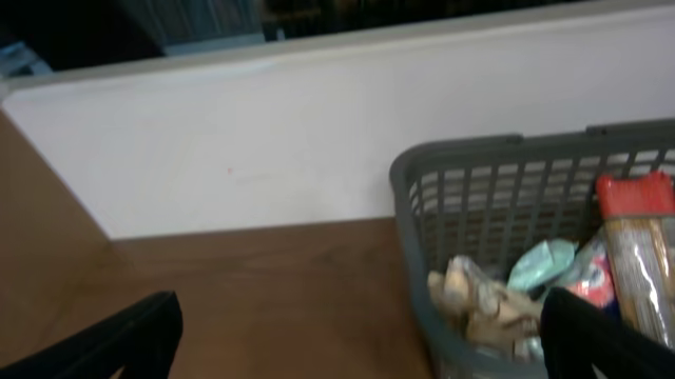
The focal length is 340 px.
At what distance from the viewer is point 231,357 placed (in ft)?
1.807

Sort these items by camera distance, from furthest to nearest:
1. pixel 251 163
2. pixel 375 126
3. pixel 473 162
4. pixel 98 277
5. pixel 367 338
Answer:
pixel 98 277 → pixel 251 163 → pixel 375 126 → pixel 367 338 → pixel 473 162

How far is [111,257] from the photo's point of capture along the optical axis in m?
0.760

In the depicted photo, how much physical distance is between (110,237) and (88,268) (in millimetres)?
90

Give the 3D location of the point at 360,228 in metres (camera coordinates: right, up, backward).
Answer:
(0.043, -0.084, -0.738)

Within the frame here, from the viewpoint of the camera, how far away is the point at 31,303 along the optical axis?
60.4 centimetres

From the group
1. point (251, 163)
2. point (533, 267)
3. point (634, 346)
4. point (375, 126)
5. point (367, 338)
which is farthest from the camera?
point (251, 163)

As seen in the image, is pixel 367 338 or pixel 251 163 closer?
pixel 367 338

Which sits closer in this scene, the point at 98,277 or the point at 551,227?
the point at 551,227

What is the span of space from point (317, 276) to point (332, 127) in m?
0.281

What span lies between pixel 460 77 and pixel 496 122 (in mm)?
116

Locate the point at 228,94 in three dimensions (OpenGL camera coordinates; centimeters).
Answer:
(-18.7, 16.0, -57.1)

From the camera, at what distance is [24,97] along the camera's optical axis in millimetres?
583

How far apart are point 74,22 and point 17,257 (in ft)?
1.347

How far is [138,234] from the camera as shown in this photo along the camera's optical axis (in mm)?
790

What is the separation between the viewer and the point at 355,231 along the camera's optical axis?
73.4cm

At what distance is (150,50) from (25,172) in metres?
0.325

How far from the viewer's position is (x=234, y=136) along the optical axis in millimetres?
621

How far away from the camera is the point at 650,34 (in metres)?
0.512

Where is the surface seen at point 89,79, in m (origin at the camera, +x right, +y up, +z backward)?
(-0.424, 0.187, -0.573)

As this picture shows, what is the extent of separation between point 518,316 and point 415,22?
1.511 feet

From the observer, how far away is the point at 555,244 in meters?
0.497

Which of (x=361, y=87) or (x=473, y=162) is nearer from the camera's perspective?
(x=473, y=162)
